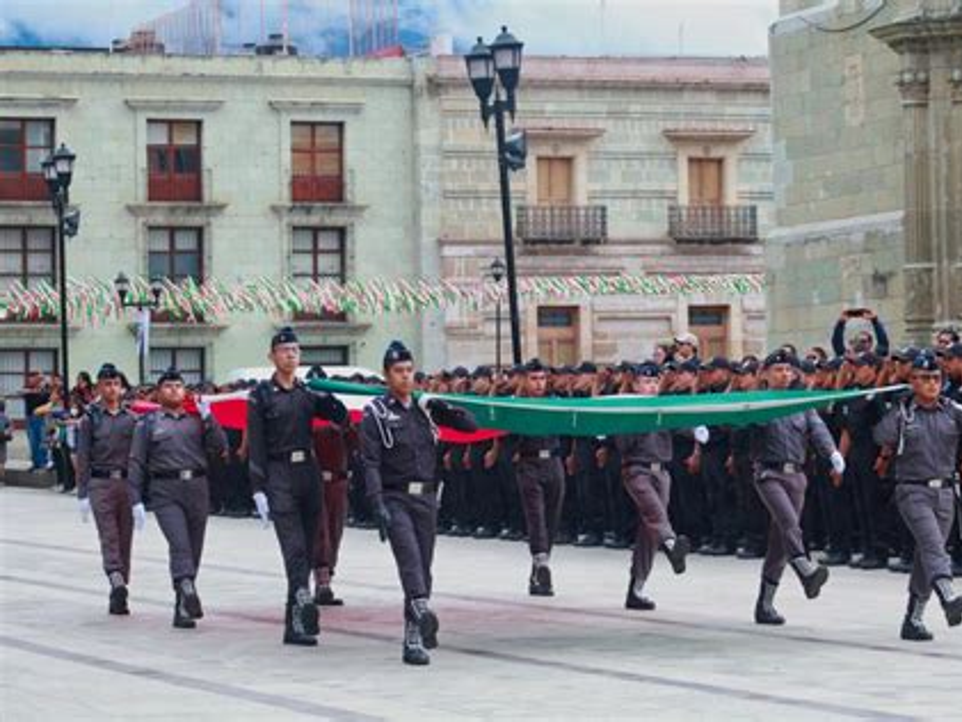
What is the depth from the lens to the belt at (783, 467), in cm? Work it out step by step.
Opposite edges: (756, 466), (803, 469)
True size across the view ≈ 33.0 cm
Apparent size = √((803 - 756)² + (469 - 466)²) = 47 px
Focal length ≈ 2830 px
Depth = focal length · true size / apparent size = 2830 · 33.0 / 47 = 1987.0 cm
